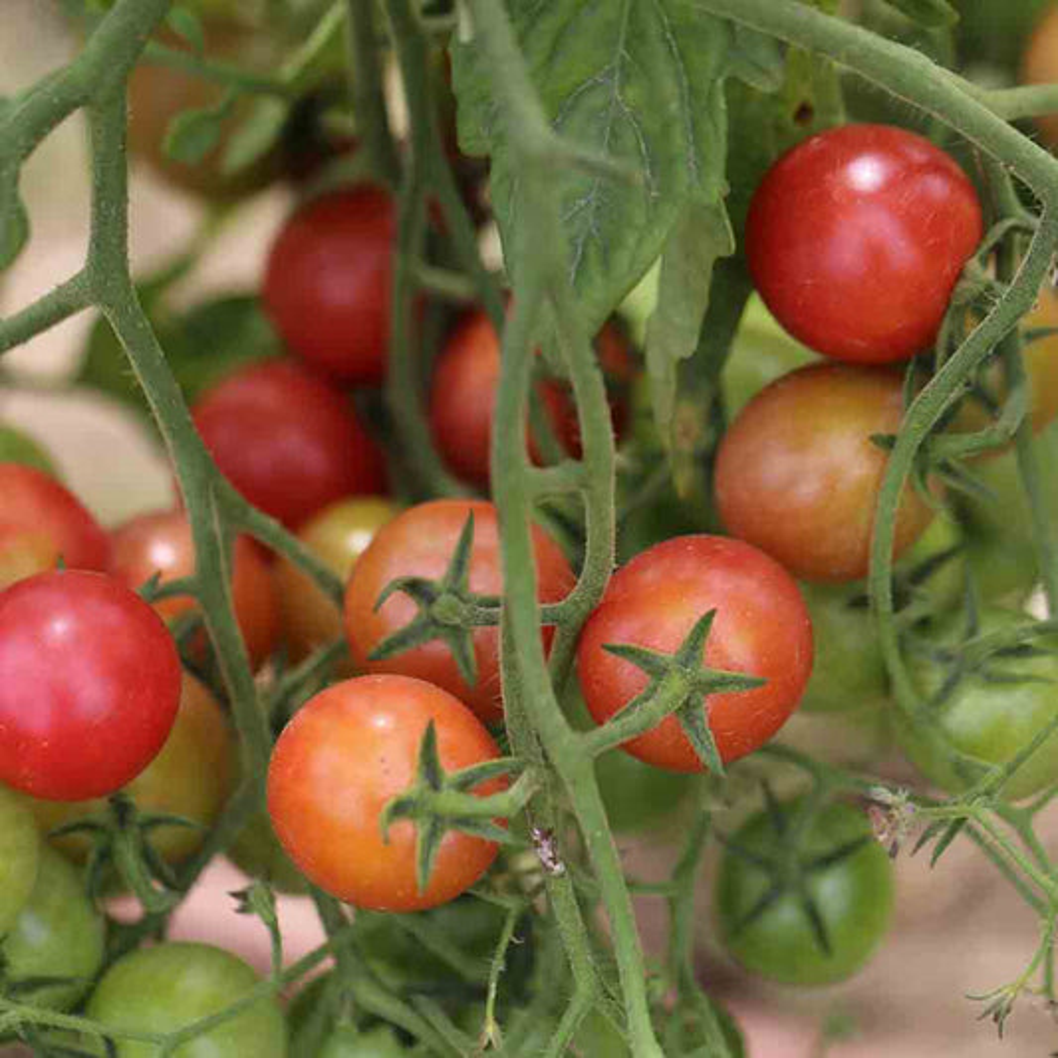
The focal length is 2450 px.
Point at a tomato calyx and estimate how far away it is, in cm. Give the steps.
Position in the image: (673, 693)
Edge pixels: (592, 749), (745, 673)
Apparent span = sqrt((745 - 592)^2 + (749 - 673)^2) = 171 px
Real span ≈ 1.9 cm
Depth = focal length * real span / apparent span = 2450 * 1.9 / 171 = 27.2 cm
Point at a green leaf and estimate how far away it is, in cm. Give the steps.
Position in the image: (683, 300)
Edge pixels: (660, 435), (705, 205)
Apparent span = sqrt((705 - 660)^2 + (435 - 205)^2) = 234 px
Real span ≈ 3.0 cm
Depth = focal length * real span / apparent span = 2450 * 3.0 / 234 = 31.4 cm
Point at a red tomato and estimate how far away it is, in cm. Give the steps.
Position in the image: (862, 241)
Edge pixels: (824, 354), (900, 130)
Apparent span = sqrt((900 - 824)^2 + (354 - 130)^2) = 237 px
Real span ≈ 3.0 cm
Depth = focal length * real span / apparent span = 2450 * 3.0 / 237 = 31.0 cm
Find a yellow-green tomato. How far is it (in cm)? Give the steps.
Position in the image: (165, 783)
Edge pixels: (66, 854), (231, 735)
Apparent span = sqrt((231 - 66)^2 + (854 - 735)^2) = 203 px
Real span ≈ 2.7 cm
Depth = focal length * real span / apparent span = 2450 * 2.7 / 203 = 32.6 cm
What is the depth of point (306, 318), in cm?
40.9
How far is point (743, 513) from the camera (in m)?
0.32
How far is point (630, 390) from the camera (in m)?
0.38
